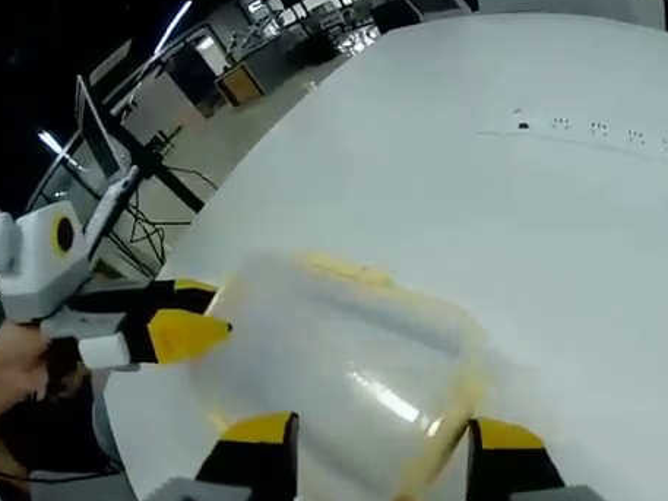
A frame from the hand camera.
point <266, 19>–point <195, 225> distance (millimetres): 4987
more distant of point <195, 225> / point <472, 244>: point <195, 225>
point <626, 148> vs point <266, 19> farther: point <266, 19>
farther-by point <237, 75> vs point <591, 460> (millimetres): 3841
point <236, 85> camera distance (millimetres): 4140
